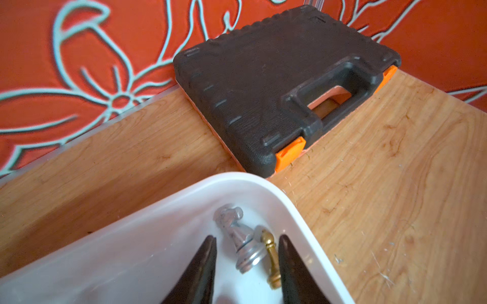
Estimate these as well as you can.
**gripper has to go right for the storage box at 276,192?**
Yes.

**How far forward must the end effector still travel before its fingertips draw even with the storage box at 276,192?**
0.03m ahead.

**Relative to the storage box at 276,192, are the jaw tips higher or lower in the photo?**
In the photo, the jaw tips appear lower than the storage box at 276,192.

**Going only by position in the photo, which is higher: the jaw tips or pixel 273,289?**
In the photo, the jaw tips appear higher than pixel 273,289.

